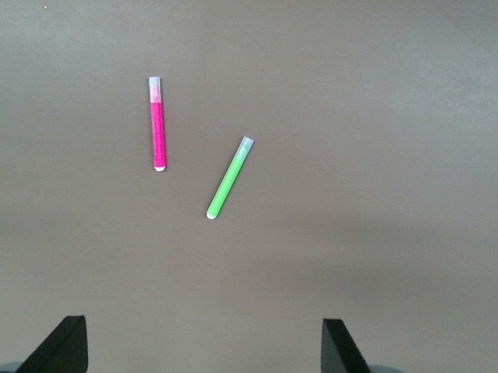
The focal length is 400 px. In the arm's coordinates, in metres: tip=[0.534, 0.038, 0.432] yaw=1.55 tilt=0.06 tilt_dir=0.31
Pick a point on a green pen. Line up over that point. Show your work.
Green pen: pixel (236, 165)
Where the gripper would land: (219, 173)
Error right in the image ≈ 0.025 m
Error up in the image ≈ 0.012 m
Image right, in the arm's axes = (cos(yaw), sin(yaw)) = (cos(1.55), sin(1.55)) = (0.021, 1.000)
Image up, in the arm's axes = (-sin(yaw), cos(yaw)) = (-1.000, 0.021)
Move = error right × image right + error up × image up = 0.025 × (0.021, 1.000) + 0.012 × (-1.000, 0.021) = (-0.011, 0.025) m
Target = tip + move = (0.534, 0.038) + (-0.011, 0.025) = (0.523, 0.063) m
Distance to move = √((-0.011)² + 0.025²) = 0.027 m
Lined up before the move (within 0.02 m)? 0.027 ≥ 0.02, so no
